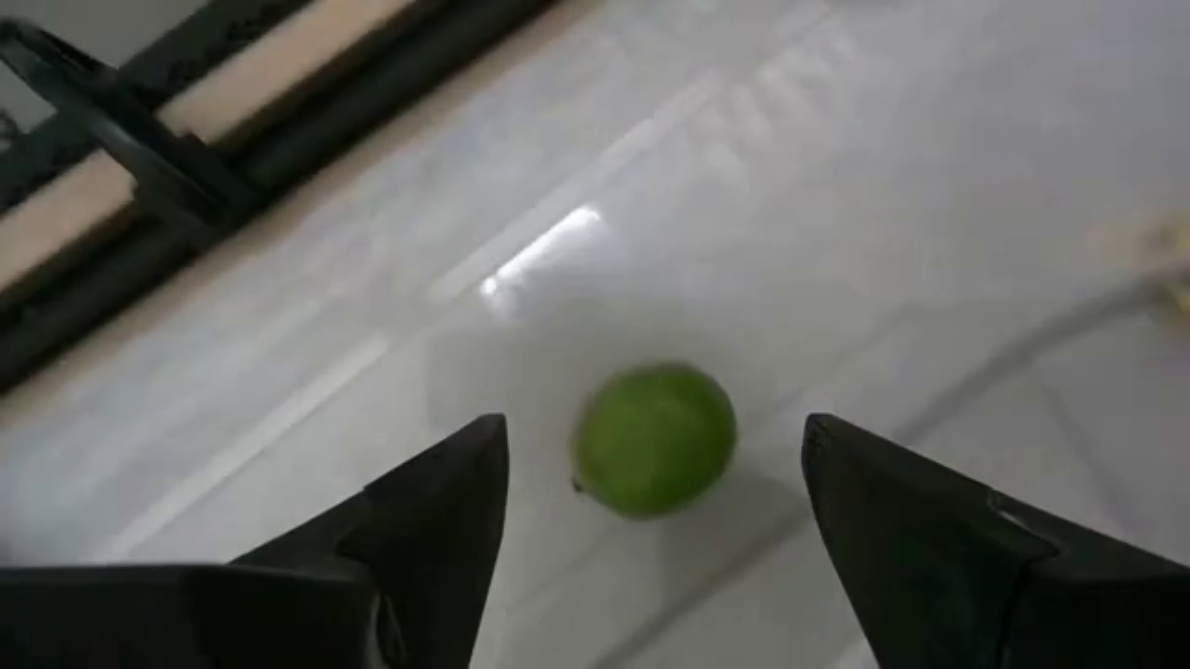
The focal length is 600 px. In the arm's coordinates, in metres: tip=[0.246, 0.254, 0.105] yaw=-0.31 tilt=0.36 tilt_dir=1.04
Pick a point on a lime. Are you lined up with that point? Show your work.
Lime: at (653, 441)
Going straight down, the gripper lands at: (615, 402)
Gap right in the image ≈ 0.010 m
Gap up in the image ≈ -0.012 m
Image right, in the arm's axes = (cos(yaw), sin(yaw)) = (cos(-0.31), sin(-0.31)) = (0.952, -0.305)
Image up, in the arm's axes = (-sin(yaw), cos(yaw)) = (0.305, 0.952)
Move = gap right · image right + gap up · image up = 0.010 · (0.952, -0.305) + (-0.012) · (0.305, 0.952) = (0.006, -0.014) m
New position = tip + move = (0.246, 0.254) + (0.006, -0.014) = (0.252, 0.240) m
Distance to move = √(0.006² + (-0.014)²) = 0.015 m
Lined up (within 0.02 m)? 0.015 < 0.02, so yes
